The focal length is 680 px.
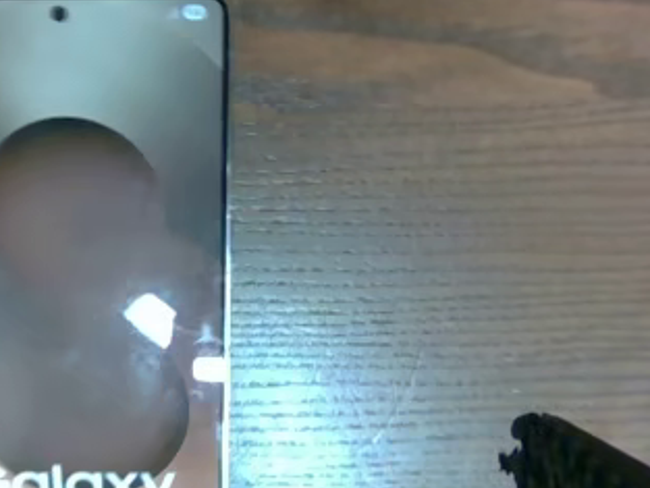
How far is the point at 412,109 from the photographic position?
0.175 metres

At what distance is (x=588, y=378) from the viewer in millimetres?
211

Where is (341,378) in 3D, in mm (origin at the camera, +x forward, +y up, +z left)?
(195, -38, -4)

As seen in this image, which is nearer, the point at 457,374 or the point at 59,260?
the point at 59,260

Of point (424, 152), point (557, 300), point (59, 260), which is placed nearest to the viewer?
point (59, 260)

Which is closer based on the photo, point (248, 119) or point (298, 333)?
point (248, 119)

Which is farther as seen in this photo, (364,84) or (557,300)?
(557,300)

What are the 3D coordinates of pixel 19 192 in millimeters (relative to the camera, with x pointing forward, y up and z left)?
(150, 12, 72)

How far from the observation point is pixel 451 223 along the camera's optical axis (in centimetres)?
18.7

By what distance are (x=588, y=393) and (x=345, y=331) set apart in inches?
2.96

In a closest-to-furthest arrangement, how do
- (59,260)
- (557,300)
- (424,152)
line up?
(59,260)
(424,152)
(557,300)

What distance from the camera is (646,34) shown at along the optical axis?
0.182 m

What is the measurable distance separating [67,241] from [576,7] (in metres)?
0.137

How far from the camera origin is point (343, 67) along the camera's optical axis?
168 millimetres

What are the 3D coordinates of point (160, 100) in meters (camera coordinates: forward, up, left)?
(0.150, 0.033, 0.038)

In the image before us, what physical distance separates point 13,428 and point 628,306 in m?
0.172

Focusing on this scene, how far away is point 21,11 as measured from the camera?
138 mm

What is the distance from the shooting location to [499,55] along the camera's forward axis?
0.575 ft

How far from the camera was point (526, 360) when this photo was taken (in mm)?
205

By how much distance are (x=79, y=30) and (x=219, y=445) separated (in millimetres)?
113

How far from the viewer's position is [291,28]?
0.162 meters

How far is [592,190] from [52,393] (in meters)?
0.152

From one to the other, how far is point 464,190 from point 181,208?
0.244 ft
